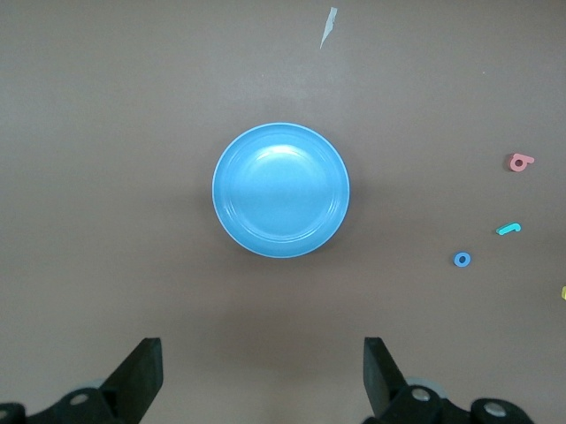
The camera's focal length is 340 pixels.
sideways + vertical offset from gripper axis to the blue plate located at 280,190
You'd move 0.002 m to the right and 0.069 m up.
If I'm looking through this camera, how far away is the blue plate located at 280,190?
Roughly 0.513 m.
